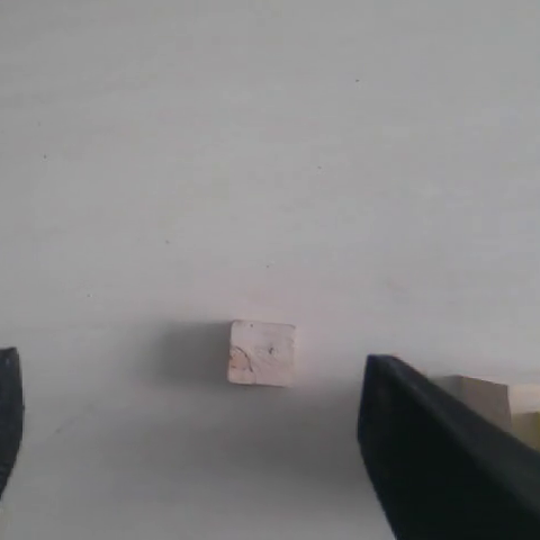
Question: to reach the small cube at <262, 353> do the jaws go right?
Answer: Yes

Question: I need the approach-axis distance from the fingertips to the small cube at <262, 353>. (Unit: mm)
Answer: 197

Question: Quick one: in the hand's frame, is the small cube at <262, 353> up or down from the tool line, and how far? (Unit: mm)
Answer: down by 112

